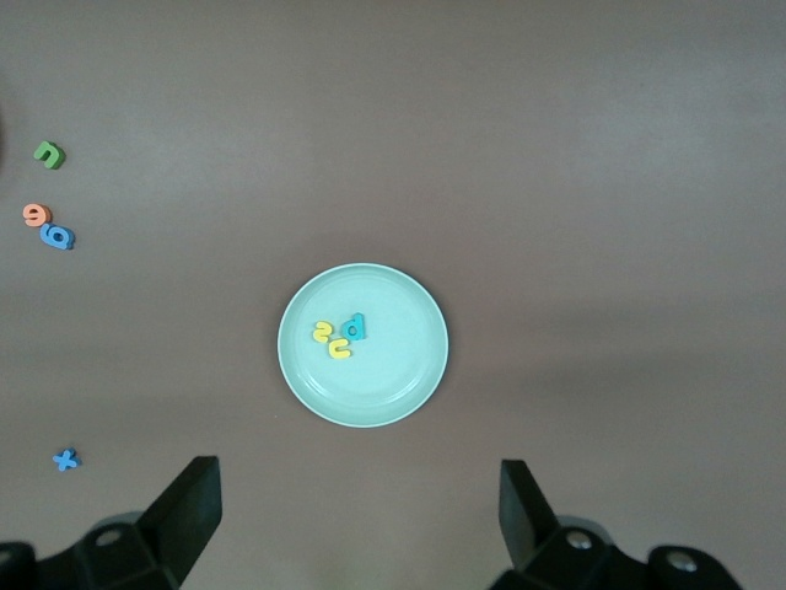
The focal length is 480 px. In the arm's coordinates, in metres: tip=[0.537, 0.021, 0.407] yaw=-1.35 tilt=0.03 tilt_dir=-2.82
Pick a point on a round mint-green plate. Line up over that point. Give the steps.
Round mint-green plate: at (391, 371)
Spot straight below the gripper: (382, 297)
Error right in the picture ≈ 0.009 m
Error up in the picture ≈ -0.091 m
Picture right, in the arm's axes = (cos(yaw), sin(yaw)) = (cos(-1.35), sin(-1.35)) = (0.219, -0.976)
Picture up, in the arm's axes = (-sin(yaw), cos(yaw)) = (0.976, 0.219)
Move = error right × picture right + error up × picture up = 0.009 × (0.219, -0.976) + (-0.091) × (0.976, 0.219) = (-0.087, -0.029) m
Goal = tip + move = (0.537, 0.021) + (-0.087, -0.029) = (0.450, -0.008) m
Distance to move = √((-0.087)² + (-0.029)²) = 0.092 m
Already lined up (within 0.02 m)? 0.092 ≥ 0.02, so no
